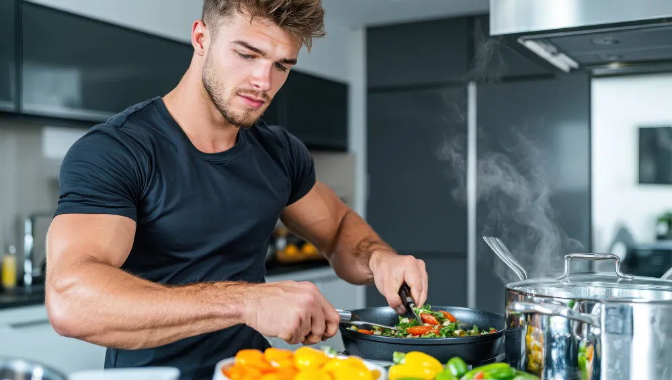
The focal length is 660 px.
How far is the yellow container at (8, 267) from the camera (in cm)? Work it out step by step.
Edge pixels: (9, 245), (8, 290)
Real size across the view ≈ 19.0 cm
Apparent size = √((9 - 8)² + (290 - 245)²) = 45 px
Depth = focal length × real size / apparent size = 660 × 19.0 / 45 = 278.7 cm
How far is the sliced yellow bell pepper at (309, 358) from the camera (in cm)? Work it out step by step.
Edge pixels: (294, 361), (329, 358)
Real size across the view ≈ 4.6 cm
Apparent size = √((329 - 294)² + (361 - 358)²) = 35 px
Depth = focal length × real size / apparent size = 660 × 4.6 / 35 = 86.7 cm
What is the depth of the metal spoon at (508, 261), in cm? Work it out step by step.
Edge pixels: (487, 236), (525, 280)
Real size across the view ≈ 10.9 cm
Apparent size = √((525 - 487)² + (280 - 236)²) = 58 px
Depth = focal length × real size / apparent size = 660 × 10.9 / 58 = 124.0 cm
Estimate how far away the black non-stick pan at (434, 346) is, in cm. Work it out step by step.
Edge pixels: (339, 330), (503, 337)
Real size across the view ≈ 26.4 cm
Apparent size = √((503 - 339)² + (337 - 330)²) = 164 px
Depth = focal length × real size / apparent size = 660 × 26.4 / 164 = 106.2 cm
